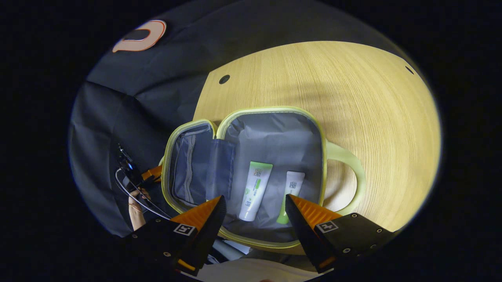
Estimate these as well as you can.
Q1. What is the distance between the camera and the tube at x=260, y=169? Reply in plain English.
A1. From the viewpoint of this photo, the tube at x=260, y=169 is 26.6 cm away.

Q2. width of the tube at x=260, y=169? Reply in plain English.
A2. The real-world width of the tube at x=260, y=169 is close to 4.2 cm.

